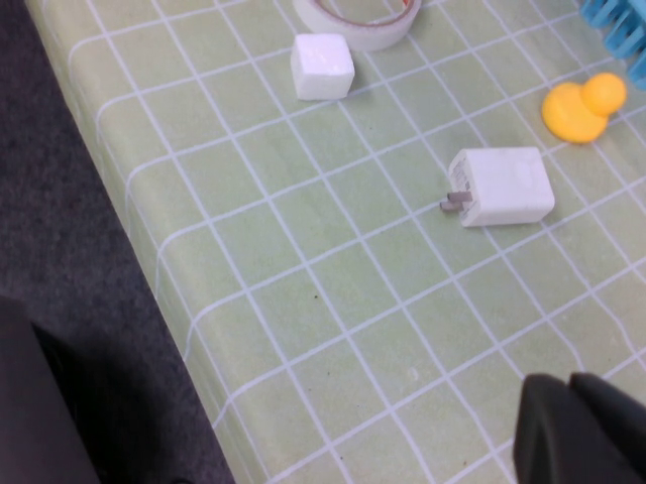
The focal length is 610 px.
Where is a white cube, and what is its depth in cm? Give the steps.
Position in the image: (323, 68)
Endpoints: (323, 33), (323, 99)
Size in pixels = 99 − 33 = 66 px
Actual size ≈ 4.0 cm
Depth = focal length × actual size ÷ size in pixels = 610 × 4.0 ÷ 66 = 37.0 cm
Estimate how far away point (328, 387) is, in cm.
32.7
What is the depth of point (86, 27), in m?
0.385
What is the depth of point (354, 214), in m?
0.373
